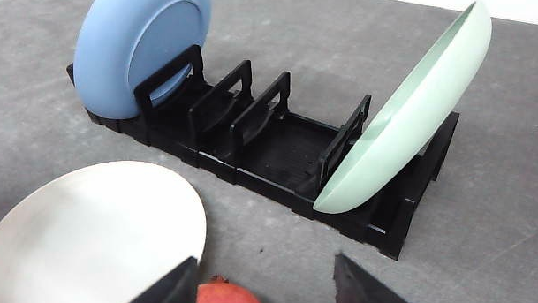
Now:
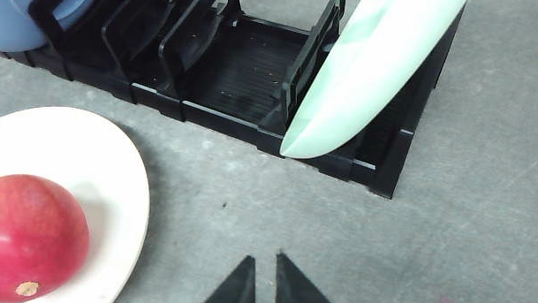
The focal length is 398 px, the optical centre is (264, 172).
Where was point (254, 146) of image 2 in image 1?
[289, 208]
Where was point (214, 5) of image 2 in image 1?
[268, 103]
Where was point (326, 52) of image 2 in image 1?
[351, 145]
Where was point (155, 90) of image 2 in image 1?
[216, 158]
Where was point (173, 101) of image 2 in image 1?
[230, 167]
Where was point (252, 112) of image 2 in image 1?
[289, 182]
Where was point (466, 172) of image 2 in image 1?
[459, 246]
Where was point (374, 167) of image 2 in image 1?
[384, 231]
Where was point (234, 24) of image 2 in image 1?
[281, 117]
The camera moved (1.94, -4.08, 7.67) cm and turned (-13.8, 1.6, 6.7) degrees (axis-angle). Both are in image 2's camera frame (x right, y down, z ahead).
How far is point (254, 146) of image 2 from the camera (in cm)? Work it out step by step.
Same point in image 1: (289, 208)
Lens distortion: small
Without the rotation = (289, 208) rotated by (13.8, -1.6, -6.7) degrees = (276, 109)
Disparity in y = 109 − 146 = -37 px
Pixels from centre = 109 − 172 = -63 px
Depth = (focal length × move down − pixels from centre × move ahead) / disparity = (398 × (-4.08) − (-63) × 7.67) / (-37) = (-1623.84 − (-483.21)) / (-37) = -1140.63 / (-37) = 30.8 cm
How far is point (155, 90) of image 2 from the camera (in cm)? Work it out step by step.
Same point in image 1: (216, 158)
Lens distortion: small
Without the rotation = (216, 158) rotated by (13.8, -1.6, -6.7) degrees = (196, 66)
Disparity in x = 196 − 155 = 41 px
Pixels from centre = 196 − 264 = -68 px
Depth = (focal length × move right − pixels from centre × move ahead) / disparity = (398 × 1.94 − (-68) × 7.67) / 41 = (772.12 − (-521.56)) / 41 = 1293.68 / 41 = 31.6 cm
